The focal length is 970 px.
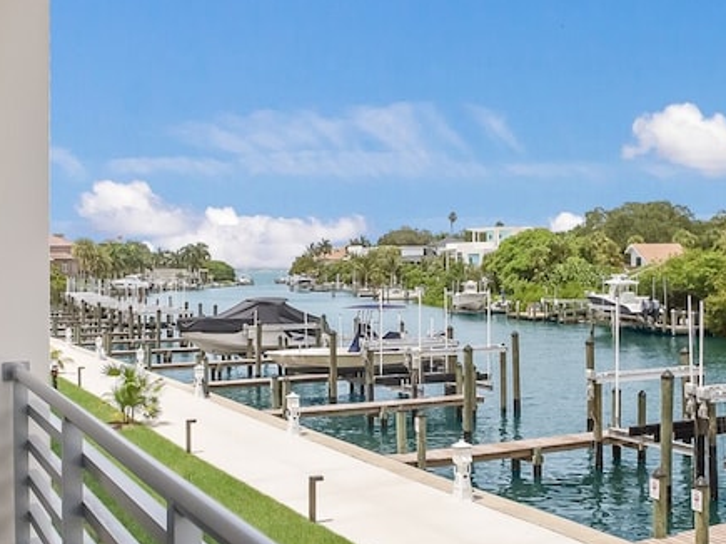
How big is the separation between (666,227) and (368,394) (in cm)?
5643

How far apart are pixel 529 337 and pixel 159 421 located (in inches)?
959

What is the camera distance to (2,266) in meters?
3.50

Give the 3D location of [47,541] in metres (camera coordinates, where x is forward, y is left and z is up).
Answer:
(2.89, 0.92, -0.79)

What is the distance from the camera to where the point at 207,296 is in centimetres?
6702

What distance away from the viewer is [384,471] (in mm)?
10369

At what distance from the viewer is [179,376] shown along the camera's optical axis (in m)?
27.2

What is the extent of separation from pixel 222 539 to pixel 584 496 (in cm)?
1202

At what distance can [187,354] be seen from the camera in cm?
2915

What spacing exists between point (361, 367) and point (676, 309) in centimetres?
2152

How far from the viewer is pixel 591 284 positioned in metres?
47.2

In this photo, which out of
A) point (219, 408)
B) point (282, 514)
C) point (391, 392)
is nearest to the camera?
point (282, 514)

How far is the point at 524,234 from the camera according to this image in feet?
189

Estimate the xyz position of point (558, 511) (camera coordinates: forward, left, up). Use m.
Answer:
(11.68, -2.39, -2.91)

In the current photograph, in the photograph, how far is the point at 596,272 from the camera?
49068 millimetres

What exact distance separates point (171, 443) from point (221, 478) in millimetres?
2412

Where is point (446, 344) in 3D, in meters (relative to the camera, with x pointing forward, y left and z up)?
(22.94, -2.03, -1.73)

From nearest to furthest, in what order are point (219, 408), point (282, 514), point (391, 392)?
point (282, 514) → point (219, 408) → point (391, 392)

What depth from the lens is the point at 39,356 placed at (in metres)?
3.51

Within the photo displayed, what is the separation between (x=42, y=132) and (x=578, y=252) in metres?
50.0

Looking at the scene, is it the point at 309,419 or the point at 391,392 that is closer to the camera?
the point at 309,419
